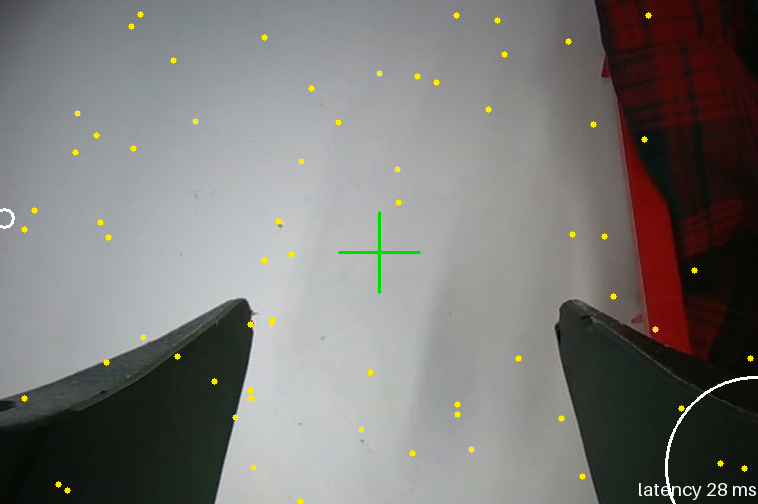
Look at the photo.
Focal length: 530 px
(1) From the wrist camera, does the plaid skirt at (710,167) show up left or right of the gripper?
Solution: right
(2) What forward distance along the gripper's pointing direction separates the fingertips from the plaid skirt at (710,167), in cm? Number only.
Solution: 7.7
